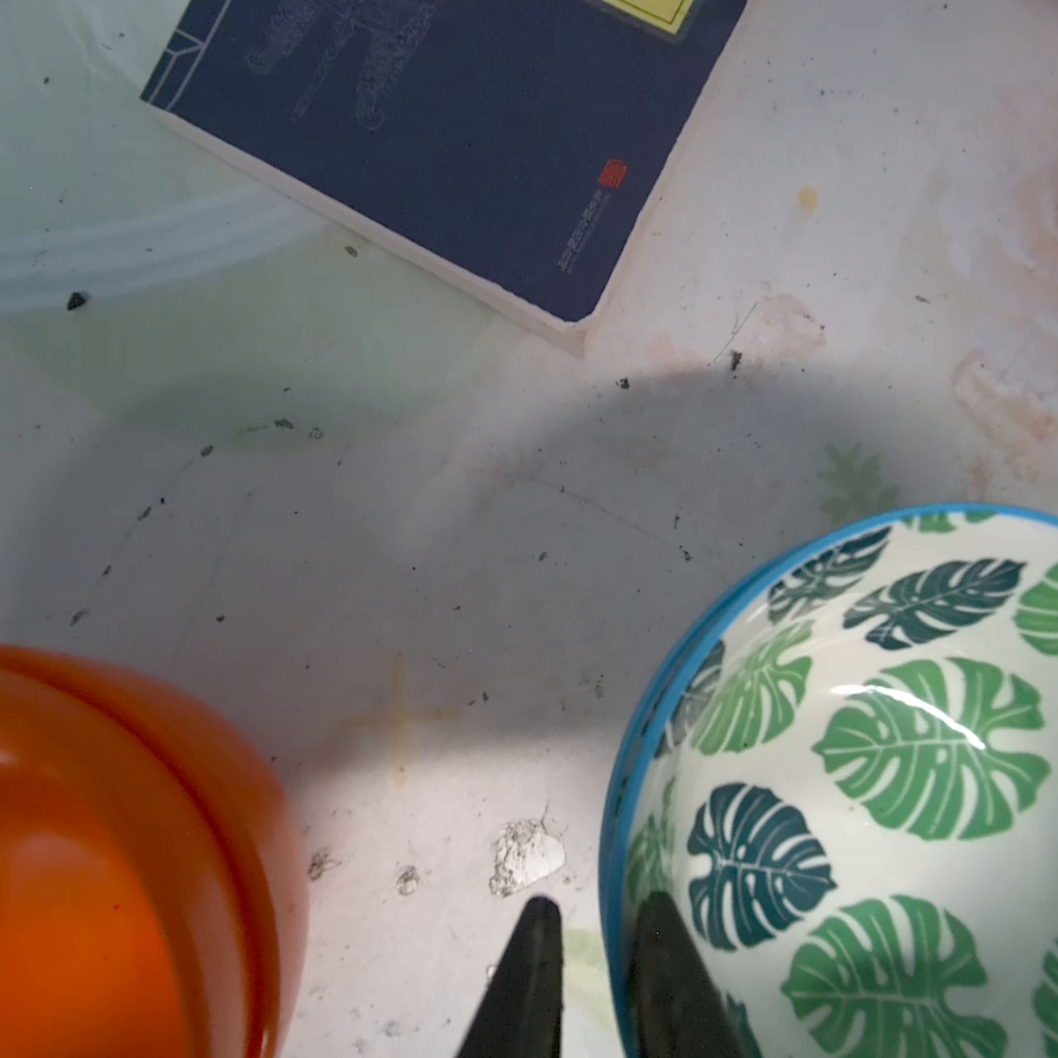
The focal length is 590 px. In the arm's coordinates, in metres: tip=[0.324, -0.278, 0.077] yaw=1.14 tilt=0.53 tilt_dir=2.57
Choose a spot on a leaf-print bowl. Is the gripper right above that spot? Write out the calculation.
Leaf-print bowl: at (960, 799)
Where the gripper would land: (602, 890)
Gap right in the picture ~ 0.085 m
Gap up in the picture ~ -0.001 m
Picture right, in the arm's axes = (cos(yaw), sin(yaw)) = (cos(1.14), sin(1.14)) = (0.418, 0.909)
Picture up, in the arm's axes = (-sin(yaw), cos(yaw)) = (-0.909, 0.418)
Move = gap right * picture right + gap up * picture up = 0.085 * (0.418, 0.909) + (-0.001) * (-0.909, 0.418) = (0.036, 0.077) m
Goal = tip + move = (0.324, -0.278) + (0.036, 0.077) = (0.360, -0.201) m
Distance to move = sqrt(0.036**2 + 0.077**2) = 0.085 m
Lined up (within 0.02 m)? 0.085 >= 0.02, so no
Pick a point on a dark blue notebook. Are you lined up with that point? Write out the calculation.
Dark blue notebook: at (484, 122)
Where the gripper would land: (602, 890)
Gap right in the picture ~ -0.025 m
Gap up in the picture ~ 0.153 m
Picture right, in the arm's axes = (cos(yaw), sin(yaw)) = (cos(1.14), sin(1.14)) = (0.418, 0.909)
Picture up, in the arm's axes = (-sin(yaw), cos(yaw)) = (-0.909, 0.418)
Move = gap right * picture right + gap up * picture up = -0.025 * (0.418, 0.909) + 0.153 * (-0.909, 0.418) = (-0.150, 0.041) m
Goal = tip + move = (0.324, -0.278) + (-0.150, 0.041) = (0.174, -0.237) m
Distance to move = sqrt((-0.150)**2 + 0.041**2) = 0.156 m
Lined up (within 0.02 m)? 0.156 >= 0.02, so no
